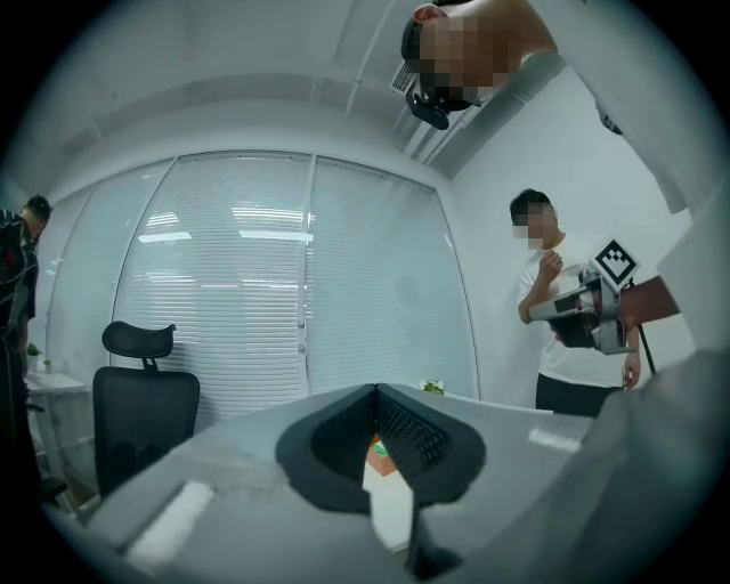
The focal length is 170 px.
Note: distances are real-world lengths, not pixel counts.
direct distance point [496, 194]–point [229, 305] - 172 centimeters.
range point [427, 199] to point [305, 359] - 136 centimeters.
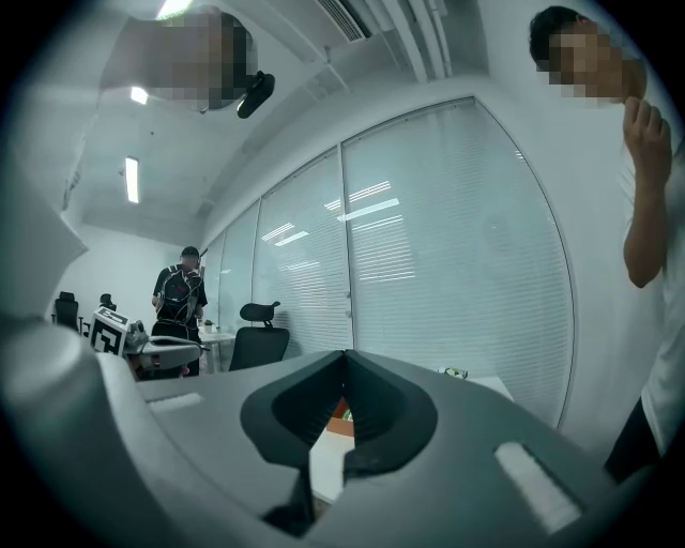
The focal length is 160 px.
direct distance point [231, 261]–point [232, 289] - 37 centimeters.
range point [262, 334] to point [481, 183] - 154 centimeters.
